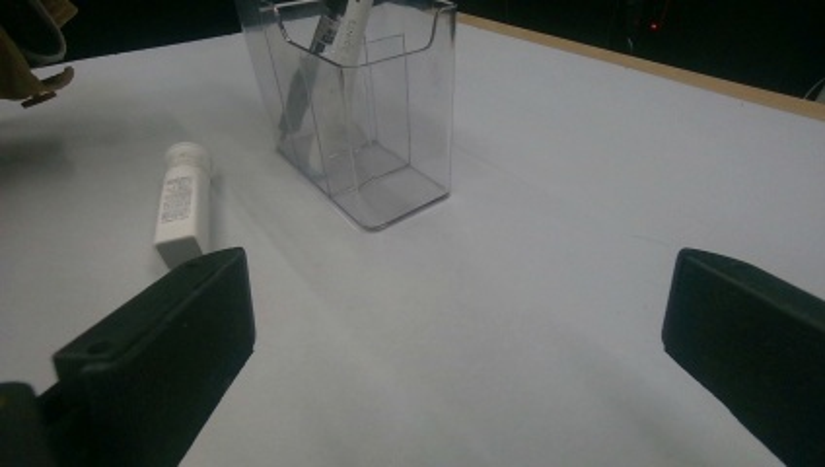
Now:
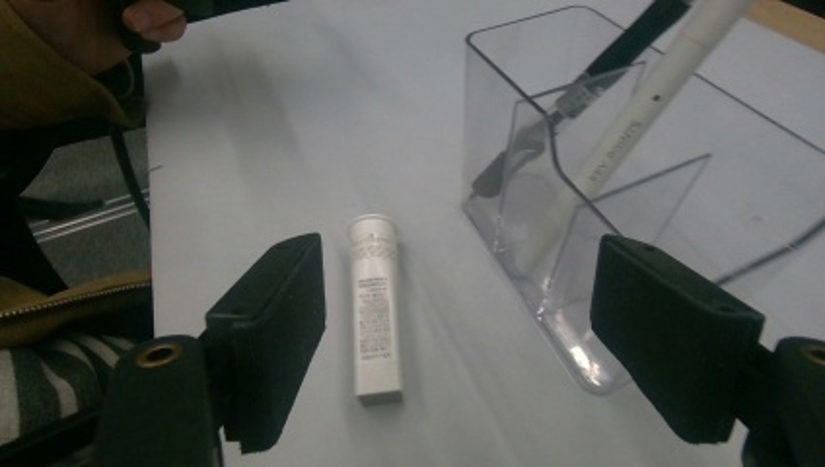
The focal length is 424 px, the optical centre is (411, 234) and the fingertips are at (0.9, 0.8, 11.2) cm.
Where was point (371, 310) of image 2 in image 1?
[175, 195]
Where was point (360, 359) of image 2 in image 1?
[161, 223]
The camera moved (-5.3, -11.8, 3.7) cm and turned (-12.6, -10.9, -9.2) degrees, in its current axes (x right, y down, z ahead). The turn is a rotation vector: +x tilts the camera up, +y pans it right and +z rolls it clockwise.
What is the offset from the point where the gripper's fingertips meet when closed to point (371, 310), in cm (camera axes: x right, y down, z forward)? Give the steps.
Match in image 1: (175, 195)
Lens distortion: small
With the camera's turn undone = (175, 195) rotated by (12.6, 10.9, 9.2) degrees = (278, 74)
Disparity in y = 74 - 310 = -236 px
Pixels from centre = 74 - 234 = -160 px
Depth = (focal length * move down - pixels from centre * move ahead) / disparity = (424 * (-11.8) - (-160) * 3.7) / (-236) = (-5003.2 - (-592)) / (-236) = -4411.2 / (-236) = 18.7 cm
Right of the camera = (x - centre x) * depth / focal length = (371 - 411) * 18.7 / 424 = -1.8 cm
Down from the camera = (y - centre y) * depth / focal length = (310 - 234) * 18.7 / 424 = 3.4 cm
From the fingertips = (right, down, depth) - fingertips = (-1.8, 3.4, 18.7) - (0.9, 0.8, 11.2) = (-2.7, 2.6, 7.5) cm
Between the fingers? no
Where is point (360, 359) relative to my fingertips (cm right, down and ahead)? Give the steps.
Match in image 1: (161, 223)
Lens distortion: small
With the camera's turn undone = (161, 223) rotated by (12.6, 10.9, 9.2) degrees = (264, 101)
Disparity in y = 101 - 359 = -258 px
Pixels from centre = 101 - 234 = -133 px
Depth = (focal length * move down - pixels from centre * move ahead) / disparity = (424 * (-11.8) - (-133) * 3.7) / (-258) = (-5003.2 - (-492.1)) / (-258) = -4511.1 / (-258) = 17.5 cm
Right of the camera = (x - centre x) * depth / focal length = (360 - 411) * 17.5 / 424 = -2.1 cm
Down from the camera = (y - centre y) * depth / focal length = (359 - 234) * 17.5 / 424 = 5.2 cm
From the fingertips = (right, down, depth) - fingertips = (-2.1, 5.2, 17.5) - (0.9, 0.8, 11.2) = (-3.0, 4.4, 6.3) cm
Between the fingers? no
